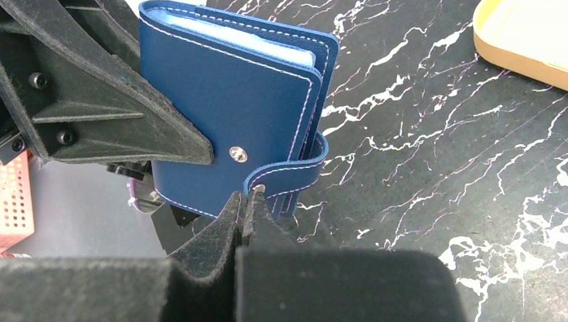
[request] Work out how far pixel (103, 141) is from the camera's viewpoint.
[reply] 16.5 centimeters
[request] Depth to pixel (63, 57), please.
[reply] 13.8 centimeters
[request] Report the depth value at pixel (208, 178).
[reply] 17.1 centimeters
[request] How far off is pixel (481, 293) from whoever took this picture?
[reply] 33.7 centimeters
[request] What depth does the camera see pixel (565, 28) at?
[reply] 34.2 centimeters
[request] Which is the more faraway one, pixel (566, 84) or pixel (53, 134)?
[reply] pixel (566, 84)
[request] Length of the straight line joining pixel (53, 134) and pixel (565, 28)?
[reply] 42.9 centimeters
